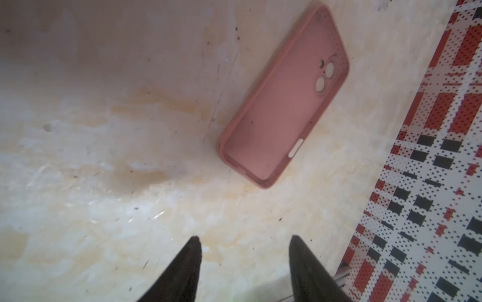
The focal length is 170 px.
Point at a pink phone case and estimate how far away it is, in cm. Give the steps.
Position in the image: (278, 114)
Opposite edges: (238, 172), (337, 29)
Apparent size = sqrt((337 - 238)^2 + (172 - 29)^2) = 174 px
True size: about 15.5 cm
Distance = focal length * true size / apparent size = 170 * 15.5 / 174 = 15.1 cm
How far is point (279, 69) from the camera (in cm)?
14.2
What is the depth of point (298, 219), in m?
0.230
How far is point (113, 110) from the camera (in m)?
0.097
